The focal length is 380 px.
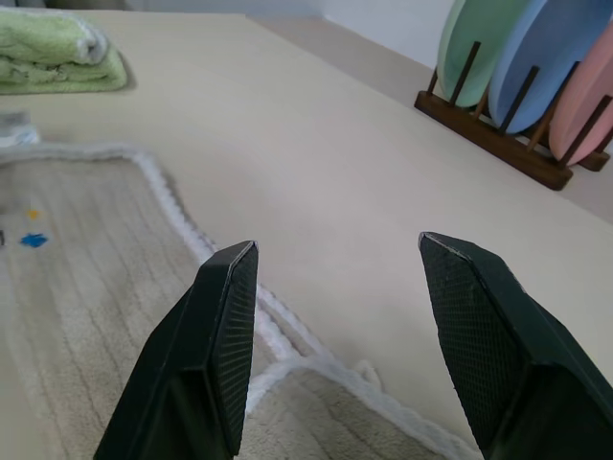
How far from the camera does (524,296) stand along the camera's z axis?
66mm

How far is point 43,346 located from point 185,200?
0.386 feet

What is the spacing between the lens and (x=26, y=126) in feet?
0.959

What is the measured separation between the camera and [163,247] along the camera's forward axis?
0.208m

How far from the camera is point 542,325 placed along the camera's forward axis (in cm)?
6.1

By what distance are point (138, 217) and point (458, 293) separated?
0.645ft

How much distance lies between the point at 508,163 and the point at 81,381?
0.409m

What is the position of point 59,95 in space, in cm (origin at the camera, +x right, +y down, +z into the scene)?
(-22.8, -12.6, 35.3)

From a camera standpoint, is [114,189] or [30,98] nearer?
[114,189]

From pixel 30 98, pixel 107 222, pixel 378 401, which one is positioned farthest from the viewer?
pixel 30 98

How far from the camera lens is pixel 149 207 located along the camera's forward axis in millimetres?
234

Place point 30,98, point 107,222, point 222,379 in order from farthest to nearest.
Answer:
point 30,98 → point 107,222 → point 222,379

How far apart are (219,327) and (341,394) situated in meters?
0.108

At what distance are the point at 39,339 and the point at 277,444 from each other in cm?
11.0

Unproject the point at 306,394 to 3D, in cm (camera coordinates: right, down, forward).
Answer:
(0.2, 6.7, 15.2)

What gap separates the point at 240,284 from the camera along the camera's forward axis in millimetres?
80

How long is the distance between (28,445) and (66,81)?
33.2cm

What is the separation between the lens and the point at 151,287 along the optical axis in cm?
18.5

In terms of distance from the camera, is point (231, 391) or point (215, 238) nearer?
point (231, 391)

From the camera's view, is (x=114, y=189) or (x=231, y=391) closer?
(x=231, y=391)

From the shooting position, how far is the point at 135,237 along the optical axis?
21.0 cm

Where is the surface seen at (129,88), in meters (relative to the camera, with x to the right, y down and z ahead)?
(-0.178, -0.145, 0.389)

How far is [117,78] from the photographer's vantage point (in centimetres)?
38.0
